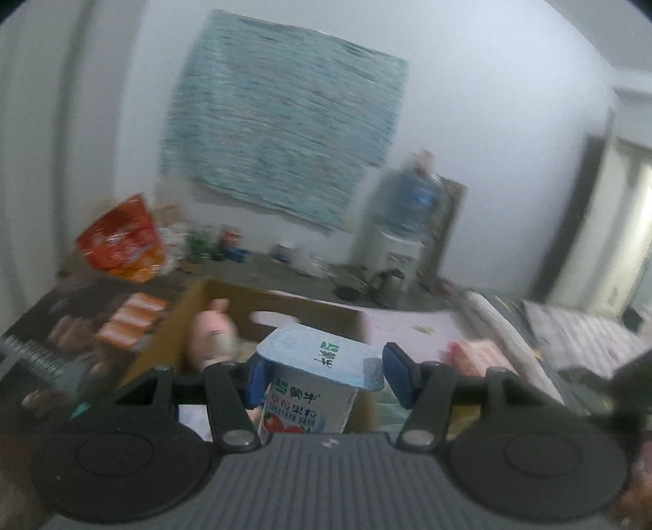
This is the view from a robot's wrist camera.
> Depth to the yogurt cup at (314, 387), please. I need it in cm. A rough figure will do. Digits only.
12
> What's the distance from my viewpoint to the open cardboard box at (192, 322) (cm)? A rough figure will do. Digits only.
45
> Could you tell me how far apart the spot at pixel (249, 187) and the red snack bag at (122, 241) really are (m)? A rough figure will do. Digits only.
0.81
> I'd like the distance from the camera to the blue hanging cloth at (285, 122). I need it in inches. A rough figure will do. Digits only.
62
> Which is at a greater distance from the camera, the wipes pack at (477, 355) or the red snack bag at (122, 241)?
red snack bag
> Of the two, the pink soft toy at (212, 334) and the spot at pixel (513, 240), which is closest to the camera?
pink soft toy at (212, 334)
